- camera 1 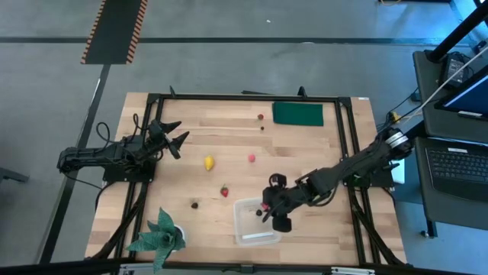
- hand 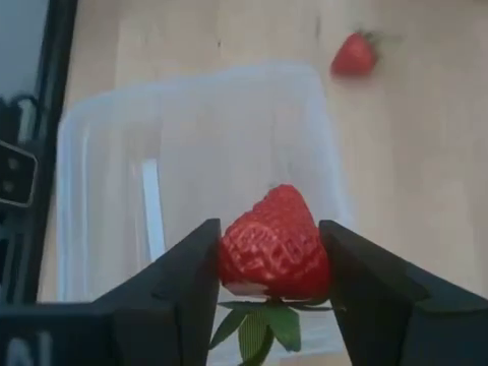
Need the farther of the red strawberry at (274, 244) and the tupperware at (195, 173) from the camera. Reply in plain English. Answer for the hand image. The tupperware is further away.
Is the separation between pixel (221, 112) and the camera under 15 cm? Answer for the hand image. No
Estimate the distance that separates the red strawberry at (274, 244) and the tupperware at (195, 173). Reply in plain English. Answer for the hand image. Roughly 18.6 cm.
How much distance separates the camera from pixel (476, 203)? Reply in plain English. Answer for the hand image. Around 23.7 cm.
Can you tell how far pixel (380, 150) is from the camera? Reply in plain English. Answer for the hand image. It's roughly 25.4 cm from the lens.
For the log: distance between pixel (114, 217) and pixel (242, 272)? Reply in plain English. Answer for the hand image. ~20.4 cm
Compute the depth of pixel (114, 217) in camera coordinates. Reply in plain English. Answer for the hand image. Maybe 26.4 cm.
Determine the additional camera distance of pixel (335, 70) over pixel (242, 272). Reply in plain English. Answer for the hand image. Roughly 18.7 cm.
